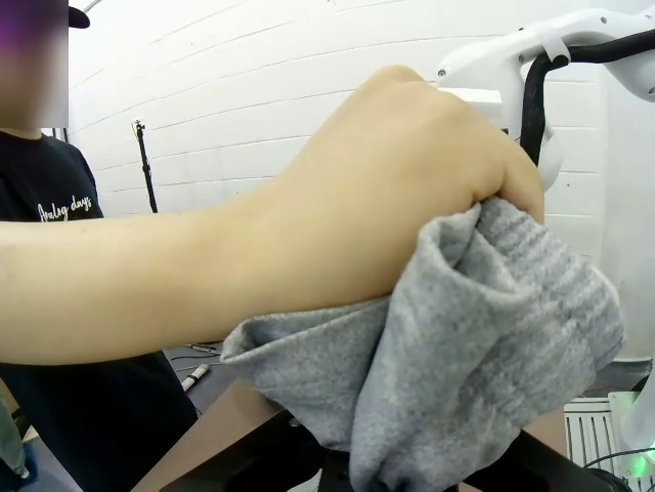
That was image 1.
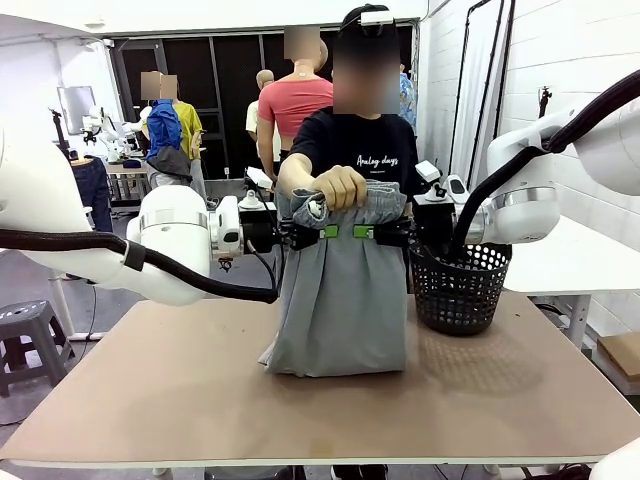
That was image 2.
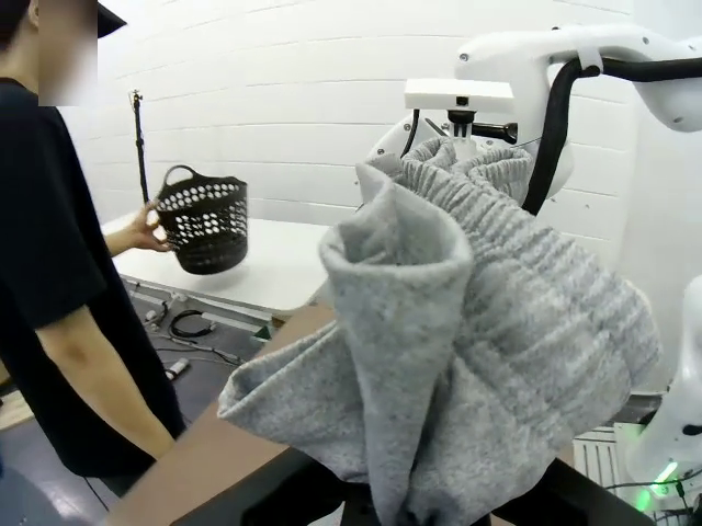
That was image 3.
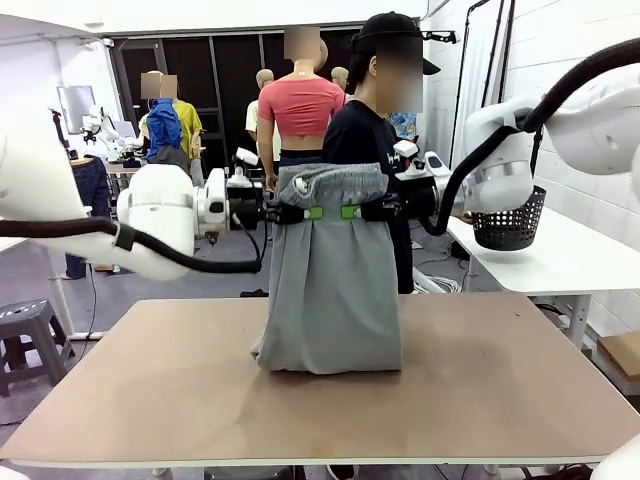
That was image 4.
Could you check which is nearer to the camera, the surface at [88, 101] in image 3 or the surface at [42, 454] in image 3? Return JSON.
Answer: {"answer": "surface at [42, 454] in image 3"}
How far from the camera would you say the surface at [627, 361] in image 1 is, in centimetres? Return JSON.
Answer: {"answer_cm": 149}
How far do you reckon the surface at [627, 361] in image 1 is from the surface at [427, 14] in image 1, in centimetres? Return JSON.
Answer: {"answer_cm": 206}
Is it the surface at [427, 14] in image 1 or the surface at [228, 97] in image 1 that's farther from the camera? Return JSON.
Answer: {"answer": "surface at [228, 97] in image 1"}
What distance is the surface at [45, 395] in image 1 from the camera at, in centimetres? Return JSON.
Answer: {"answer_cm": 36}
